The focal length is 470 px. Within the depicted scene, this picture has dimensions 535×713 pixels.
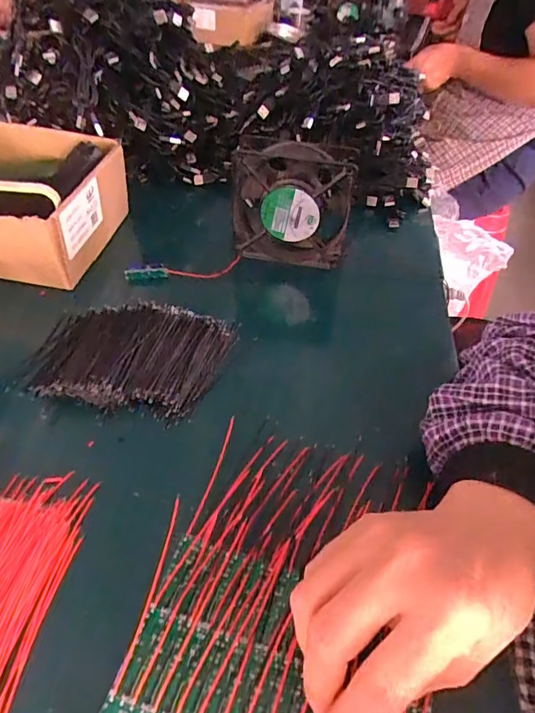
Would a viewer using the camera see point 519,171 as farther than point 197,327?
Yes

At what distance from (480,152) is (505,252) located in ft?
0.816

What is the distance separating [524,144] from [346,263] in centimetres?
74.8

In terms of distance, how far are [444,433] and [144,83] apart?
0.516m

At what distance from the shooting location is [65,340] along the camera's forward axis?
415mm

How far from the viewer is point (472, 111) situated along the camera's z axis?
0.989m

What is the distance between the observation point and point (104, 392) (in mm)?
366

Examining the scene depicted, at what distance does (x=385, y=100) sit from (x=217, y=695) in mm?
607

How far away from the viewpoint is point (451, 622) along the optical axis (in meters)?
0.184

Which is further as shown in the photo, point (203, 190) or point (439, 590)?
point (203, 190)

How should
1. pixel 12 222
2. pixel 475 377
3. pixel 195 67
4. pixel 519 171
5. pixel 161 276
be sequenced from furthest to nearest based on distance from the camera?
1. pixel 519 171
2. pixel 195 67
3. pixel 161 276
4. pixel 12 222
5. pixel 475 377

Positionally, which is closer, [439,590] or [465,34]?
[439,590]

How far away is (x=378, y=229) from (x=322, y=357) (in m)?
0.181

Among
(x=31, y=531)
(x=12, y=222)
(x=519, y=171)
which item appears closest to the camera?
(x=31, y=531)

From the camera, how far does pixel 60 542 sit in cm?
29.8

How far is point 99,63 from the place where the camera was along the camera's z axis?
0.517 metres

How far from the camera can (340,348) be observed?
1.649 feet

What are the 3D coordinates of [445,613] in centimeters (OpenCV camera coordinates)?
(6.9, 9.9, 18.4)

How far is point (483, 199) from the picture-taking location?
1.050 metres

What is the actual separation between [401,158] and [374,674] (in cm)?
58.0

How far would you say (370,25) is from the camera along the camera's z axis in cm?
113.8

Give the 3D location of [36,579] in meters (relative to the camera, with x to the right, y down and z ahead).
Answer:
(-0.132, 0.128, 0.281)

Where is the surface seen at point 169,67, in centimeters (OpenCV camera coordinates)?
(-11.8, -35.2, 55.8)
